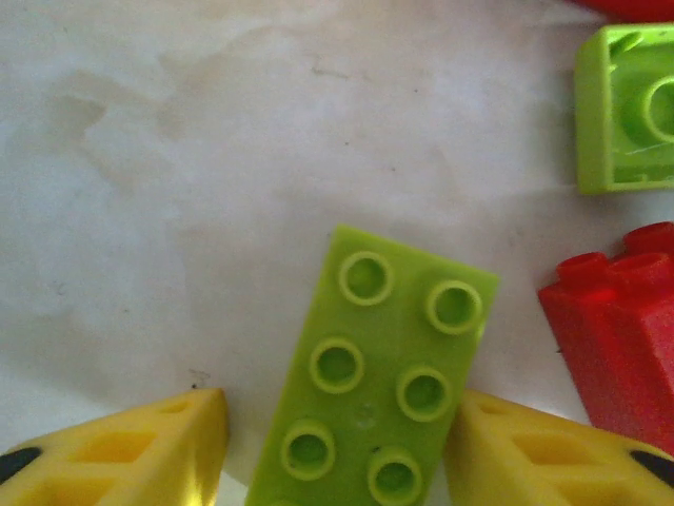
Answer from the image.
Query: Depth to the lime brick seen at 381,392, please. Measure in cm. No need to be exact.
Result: about 7 centimetres
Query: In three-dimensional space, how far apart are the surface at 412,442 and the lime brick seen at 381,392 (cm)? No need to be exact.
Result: about 1 centimetre
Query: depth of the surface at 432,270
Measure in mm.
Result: about 72 millimetres
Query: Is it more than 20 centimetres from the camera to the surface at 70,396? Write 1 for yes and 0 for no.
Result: 0
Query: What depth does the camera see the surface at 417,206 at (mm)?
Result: about 93 millimetres
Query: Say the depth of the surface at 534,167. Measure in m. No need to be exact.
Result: about 0.09 metres
